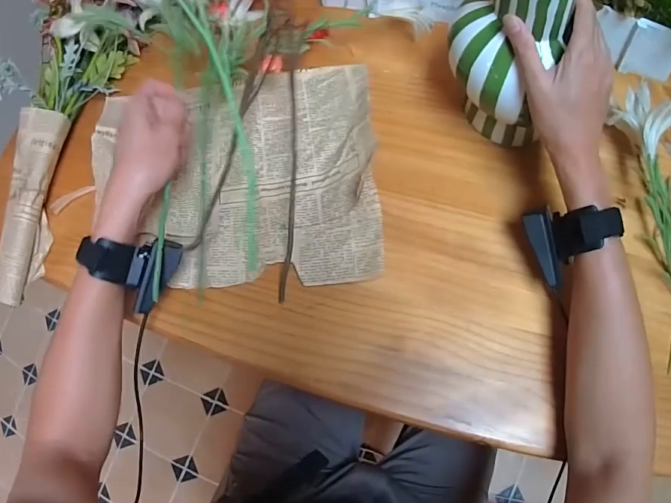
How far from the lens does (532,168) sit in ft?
1.518

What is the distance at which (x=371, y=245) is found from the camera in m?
0.438

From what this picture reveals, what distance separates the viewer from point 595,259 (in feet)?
1.105

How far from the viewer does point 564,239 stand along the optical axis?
0.368 metres

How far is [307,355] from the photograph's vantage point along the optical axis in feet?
1.399

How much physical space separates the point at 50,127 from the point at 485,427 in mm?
598

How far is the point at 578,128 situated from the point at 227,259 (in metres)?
0.352

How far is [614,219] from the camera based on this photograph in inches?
13.48

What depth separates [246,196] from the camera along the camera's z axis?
0.485 m

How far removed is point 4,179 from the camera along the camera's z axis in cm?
53.2

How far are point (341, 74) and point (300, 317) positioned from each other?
29.0 cm

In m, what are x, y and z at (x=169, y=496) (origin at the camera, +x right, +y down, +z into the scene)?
(-0.407, 0.677, 1.072)

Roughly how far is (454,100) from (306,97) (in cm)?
17.5

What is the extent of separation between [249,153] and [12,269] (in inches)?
12.55

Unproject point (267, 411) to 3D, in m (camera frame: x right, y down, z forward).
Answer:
(-0.082, 0.211, 0.582)

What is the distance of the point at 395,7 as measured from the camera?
19.25 inches

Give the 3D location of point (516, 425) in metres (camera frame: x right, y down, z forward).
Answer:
(0.172, 0.159, 0.385)

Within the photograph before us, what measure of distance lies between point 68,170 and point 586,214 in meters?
0.597
